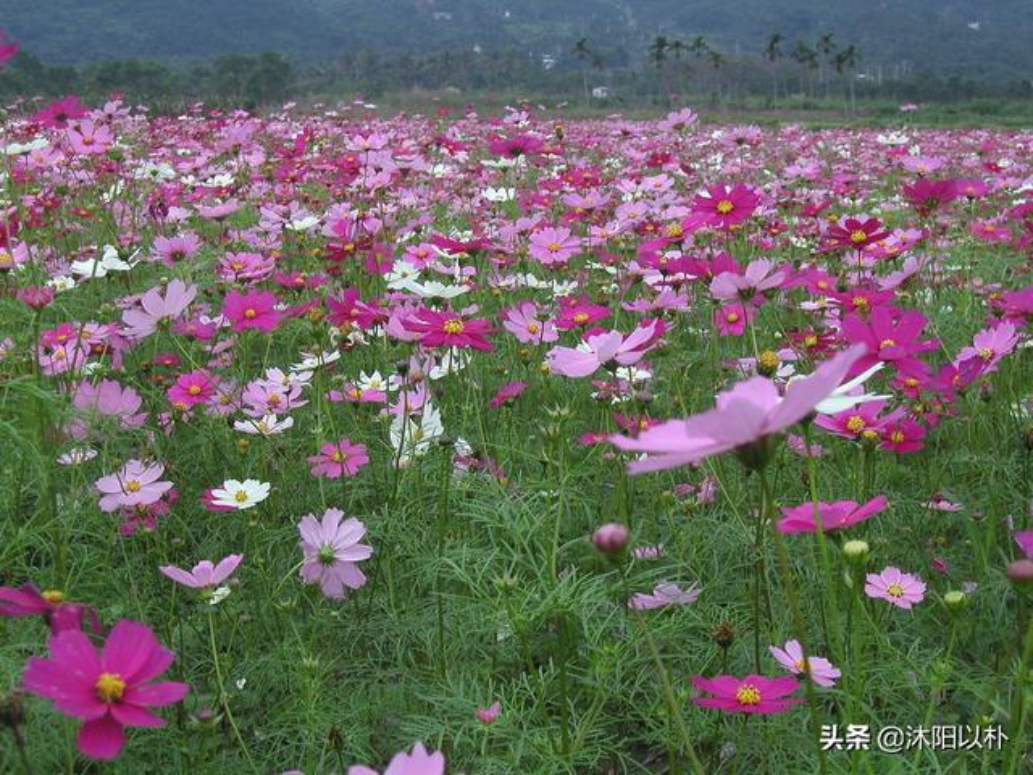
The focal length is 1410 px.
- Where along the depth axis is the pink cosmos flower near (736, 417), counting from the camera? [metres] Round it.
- I'd estimate 0.50 m.
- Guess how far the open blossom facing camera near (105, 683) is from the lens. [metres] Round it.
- It's 0.57 m away.
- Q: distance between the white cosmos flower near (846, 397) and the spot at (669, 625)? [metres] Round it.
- 0.33 m
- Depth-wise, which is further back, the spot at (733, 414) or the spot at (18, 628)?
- The spot at (18, 628), by depth.
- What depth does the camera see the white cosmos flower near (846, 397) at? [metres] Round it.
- Approximately 0.54 m.
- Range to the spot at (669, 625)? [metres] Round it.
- Around 0.84 m.
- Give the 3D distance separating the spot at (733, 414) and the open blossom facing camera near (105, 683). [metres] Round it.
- Approximately 0.28 m.
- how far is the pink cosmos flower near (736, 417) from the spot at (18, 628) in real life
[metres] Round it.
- They're about 0.51 m apart.
